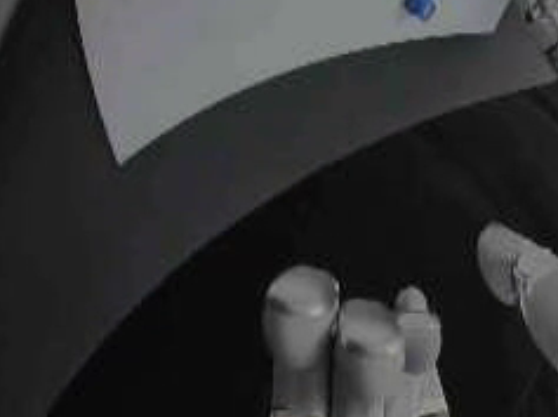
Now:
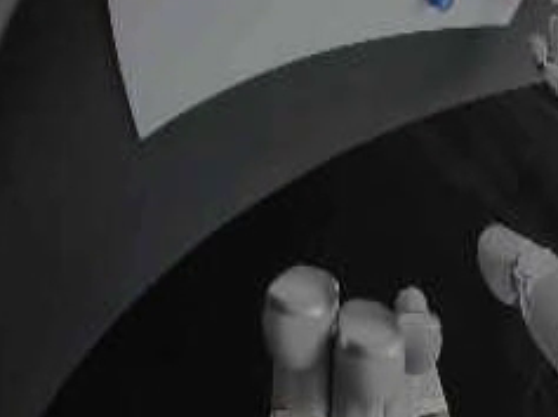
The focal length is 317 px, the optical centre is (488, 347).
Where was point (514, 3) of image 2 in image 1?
[498, 10]
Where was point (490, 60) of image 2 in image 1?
[477, 66]
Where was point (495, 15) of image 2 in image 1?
[479, 22]
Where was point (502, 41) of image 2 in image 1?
[488, 48]
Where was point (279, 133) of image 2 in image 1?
[263, 147]
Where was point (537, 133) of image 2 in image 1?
[529, 136]
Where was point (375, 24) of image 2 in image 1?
[356, 37]
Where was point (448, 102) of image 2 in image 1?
[435, 110]
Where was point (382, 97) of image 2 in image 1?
[367, 108]
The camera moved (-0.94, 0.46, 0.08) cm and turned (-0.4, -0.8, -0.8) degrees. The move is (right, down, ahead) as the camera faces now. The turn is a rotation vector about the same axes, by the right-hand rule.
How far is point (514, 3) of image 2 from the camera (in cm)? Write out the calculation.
Match in image 1: (498, 10)
Lens distortion: too large to triangulate
Estimated depth ≈ 28.7 cm
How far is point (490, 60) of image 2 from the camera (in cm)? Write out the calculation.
Match in image 1: (477, 66)
Lens distortion: too large to triangulate
Estimated depth ≈ 37.2 cm
